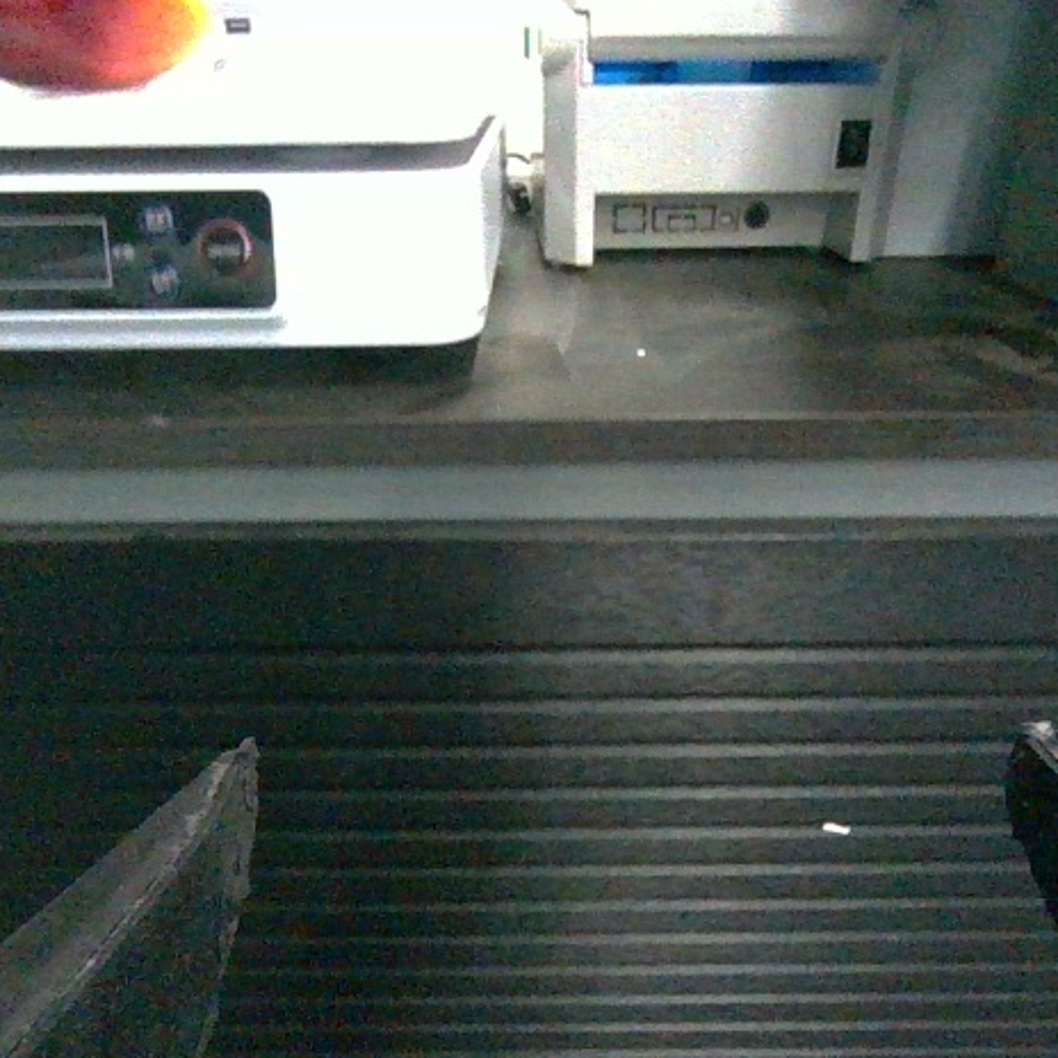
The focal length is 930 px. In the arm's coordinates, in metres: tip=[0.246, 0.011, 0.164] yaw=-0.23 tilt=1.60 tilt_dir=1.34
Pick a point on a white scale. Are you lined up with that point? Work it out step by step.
White scale: at (361, 226)
Spot straight below the gripper: (610, 1001)
Error right in the picture ≈ -0.069 m
Error up in the picture ≈ 0.222 m
Picture right, in the arm's axes = (cos(yaw), sin(yaw)) = (cos(-0.23), sin(-0.23)) = (0.974, -0.228)
Picture up, in the arm's axes = (-sin(yaw), cos(yaw)) = (0.228, 0.974)
Move = error right · picture right + error up · picture up = -0.069 · (0.974, -0.228) + 0.222 · (0.228, 0.974) = (-0.017, 0.232) m
New position = tip + move = (0.246, 0.011) + (-0.017, 0.232) = (0.229, 0.243) m
Length of the move = √((-0.017)² + 0.232²) = 0.233 m
Lined up (within 0.02 m)? 0.233 ≥ 0.02, so no
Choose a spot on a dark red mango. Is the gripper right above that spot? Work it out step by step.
Dark red mango: at (64, 35)
Spot straight below the gripper: (610, 1001)
Error right in the picture ≈ -0.190 m
Error up in the picture ≈ 0.307 m
Picture right, in the arm's axes = (cos(yaw), sin(yaw)) = (cos(-0.23), sin(-0.23)) = (0.974, -0.228)
Picture up, in the arm's axes = (-sin(yaw), cos(yaw)) = (0.228, 0.974)
Move = error right · picture right + error up · picture up = -0.190 · (0.974, -0.228) + 0.307 · (0.228, 0.974) = (-0.115, 0.342) m
New position = tip + move = (0.246, 0.011) + (-0.115, 0.342) = (0.131, 0.353) m
Length of the move = √((-0.115)² + 0.342²) = 0.361 m
Lined up (within 0.02 m)? 0.361 ≥ 0.02, so no
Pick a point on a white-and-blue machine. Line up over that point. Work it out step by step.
White-and-blue machine: at (723, 126)
Spot straight below the gripper: (610, 1001)
Error right in the picture ≈ 0.068 m
Error up in the picture ≈ 0.406 m
Picture right, in the arm's axes = (cos(yaw), sin(yaw)) = (cos(-0.23), sin(-0.23)) = (0.974, -0.228)
Picture up, in the arm's axes = (-sin(yaw), cos(yaw)) = (0.228, 0.974)
Move = error right · picture right + error up · picture up = 0.068 · (0.974, -0.228) + 0.406 · (0.228, 0.974) = (0.159, 0.380) m
New position = tip + move = (0.246, 0.011) + (0.159, 0.380) = (0.405, 0.391) m
Length of the move = √(0.159² + 0.380²) = 0.412 m
Lined up to begin with (within 0.02 m)? 0.412 ≥ 0.02, so no
